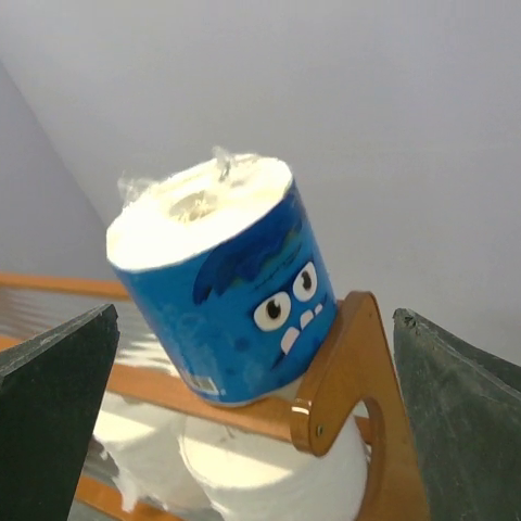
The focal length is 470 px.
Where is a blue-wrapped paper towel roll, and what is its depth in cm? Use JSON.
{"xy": [215, 257], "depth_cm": 21.2}
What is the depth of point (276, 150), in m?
0.555
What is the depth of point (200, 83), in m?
0.556
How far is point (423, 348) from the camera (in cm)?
11.8
